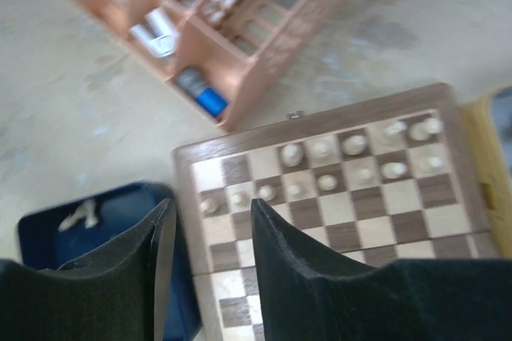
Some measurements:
**Relative to the fingertips, is the checkered square wooden board at pixel (x=386, y=219) or the dark blue tray at pixel (x=51, y=247) nearer?**
checkered square wooden board

**Relative to the hand, does the pale pawn at pixel (x=354, y=144) fall on the left or right?**
right

**What forward advance puts the fingertips level with the pale pawn at pixel (x=354, y=144) in centimeters? Leave out the unit.**
13.5

